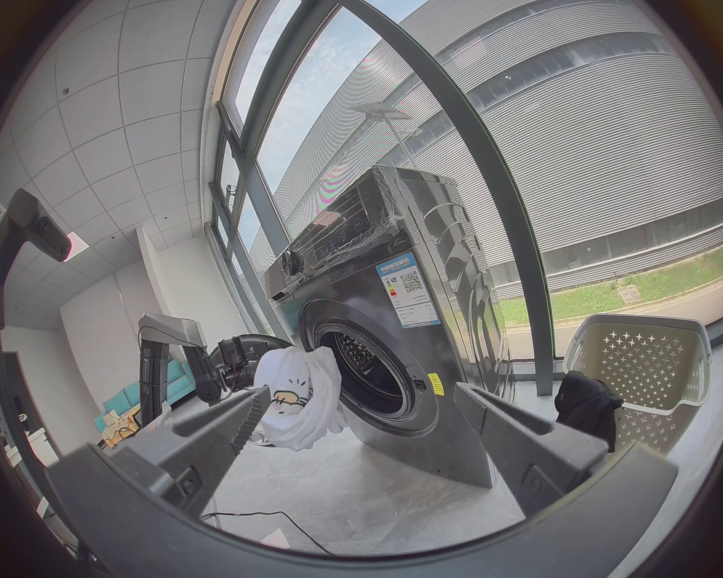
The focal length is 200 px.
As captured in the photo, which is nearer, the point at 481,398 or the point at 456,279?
the point at 481,398

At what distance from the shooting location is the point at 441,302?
26.2cm

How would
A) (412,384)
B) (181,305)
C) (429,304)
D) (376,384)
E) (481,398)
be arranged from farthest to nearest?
(181,305)
(376,384)
(412,384)
(429,304)
(481,398)

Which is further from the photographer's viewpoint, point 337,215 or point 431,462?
point 431,462

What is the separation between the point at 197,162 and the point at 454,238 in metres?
3.461

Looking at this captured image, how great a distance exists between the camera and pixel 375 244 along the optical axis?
27.5 centimetres

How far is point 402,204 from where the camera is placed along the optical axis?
0.246 meters

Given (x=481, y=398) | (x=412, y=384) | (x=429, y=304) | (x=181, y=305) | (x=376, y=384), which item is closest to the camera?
(x=481, y=398)

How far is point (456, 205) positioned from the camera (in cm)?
42.8

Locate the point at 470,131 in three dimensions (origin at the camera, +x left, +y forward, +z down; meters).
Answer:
(-0.287, 0.396, -0.420)

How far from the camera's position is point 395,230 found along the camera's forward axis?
247 mm

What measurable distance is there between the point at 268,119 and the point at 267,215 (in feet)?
2.570

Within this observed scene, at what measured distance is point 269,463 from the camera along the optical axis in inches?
31.67

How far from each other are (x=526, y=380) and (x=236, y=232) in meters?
3.679

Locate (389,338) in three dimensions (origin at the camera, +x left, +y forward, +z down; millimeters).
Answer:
(-50, 356, 91)

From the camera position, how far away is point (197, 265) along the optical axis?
3.448m

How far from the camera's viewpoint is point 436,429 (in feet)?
1.206

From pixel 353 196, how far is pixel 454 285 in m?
0.207

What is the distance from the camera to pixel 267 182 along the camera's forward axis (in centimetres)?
154.9

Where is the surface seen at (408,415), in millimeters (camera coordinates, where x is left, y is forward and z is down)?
(-114, 425, 308)

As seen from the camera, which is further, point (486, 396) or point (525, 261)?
point (525, 261)

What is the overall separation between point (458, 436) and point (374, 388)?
0.330 meters

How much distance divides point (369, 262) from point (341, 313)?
16.3 cm
